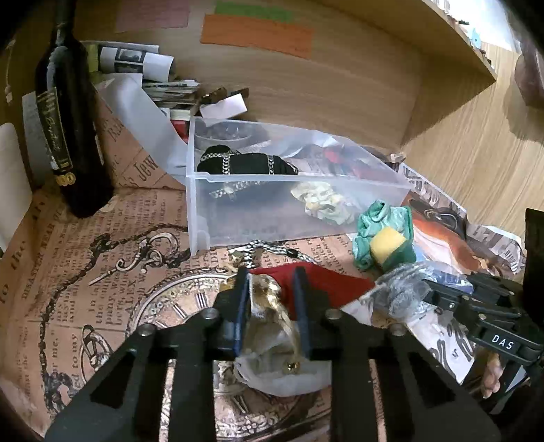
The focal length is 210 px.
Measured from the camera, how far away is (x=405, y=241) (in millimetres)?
153

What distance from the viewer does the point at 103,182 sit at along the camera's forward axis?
201 millimetres

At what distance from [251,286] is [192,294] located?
68 millimetres

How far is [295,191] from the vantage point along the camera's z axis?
0.548ft

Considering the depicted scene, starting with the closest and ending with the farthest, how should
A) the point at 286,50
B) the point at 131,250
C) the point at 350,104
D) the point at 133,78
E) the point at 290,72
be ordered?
the point at 131,250
the point at 133,78
the point at 286,50
the point at 290,72
the point at 350,104

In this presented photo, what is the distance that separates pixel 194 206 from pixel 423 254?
0.28 meters

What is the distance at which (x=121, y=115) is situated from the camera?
0.19 m

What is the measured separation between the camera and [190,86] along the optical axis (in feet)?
0.80

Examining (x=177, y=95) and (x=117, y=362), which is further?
(x=177, y=95)

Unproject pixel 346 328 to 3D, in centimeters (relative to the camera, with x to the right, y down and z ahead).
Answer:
(2.7, 4.0, 6.9)

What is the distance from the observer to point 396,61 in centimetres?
32.8

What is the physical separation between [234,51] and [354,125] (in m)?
0.31

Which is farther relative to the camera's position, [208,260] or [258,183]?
[208,260]

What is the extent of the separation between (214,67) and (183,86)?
4.37 inches

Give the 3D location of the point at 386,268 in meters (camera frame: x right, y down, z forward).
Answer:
(0.095, 0.040, 0.157)

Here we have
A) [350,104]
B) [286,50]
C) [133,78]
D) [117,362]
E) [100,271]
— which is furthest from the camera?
[350,104]

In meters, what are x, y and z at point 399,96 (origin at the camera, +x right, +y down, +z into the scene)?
(0.315, -0.306, 0.392)

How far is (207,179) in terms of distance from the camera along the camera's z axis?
0.13m

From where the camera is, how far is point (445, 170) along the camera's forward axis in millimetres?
353

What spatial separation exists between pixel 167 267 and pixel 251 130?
217mm

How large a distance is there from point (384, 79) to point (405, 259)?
0.44m

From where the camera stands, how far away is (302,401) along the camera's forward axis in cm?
9.8

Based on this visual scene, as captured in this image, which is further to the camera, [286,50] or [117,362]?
[286,50]
